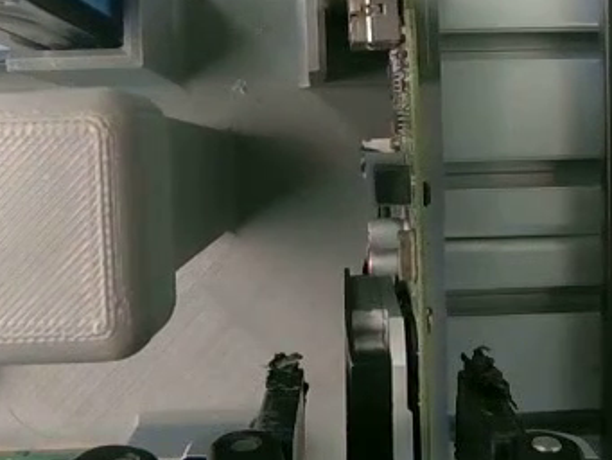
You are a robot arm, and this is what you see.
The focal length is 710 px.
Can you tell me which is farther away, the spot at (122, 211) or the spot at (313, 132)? the spot at (313, 132)
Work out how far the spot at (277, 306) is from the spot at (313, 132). about 54 mm
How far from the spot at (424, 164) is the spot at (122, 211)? about 72 mm
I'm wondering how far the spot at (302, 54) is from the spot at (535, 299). about 105 mm
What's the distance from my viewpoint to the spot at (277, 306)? about 218 mm
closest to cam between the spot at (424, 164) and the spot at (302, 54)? the spot at (424, 164)
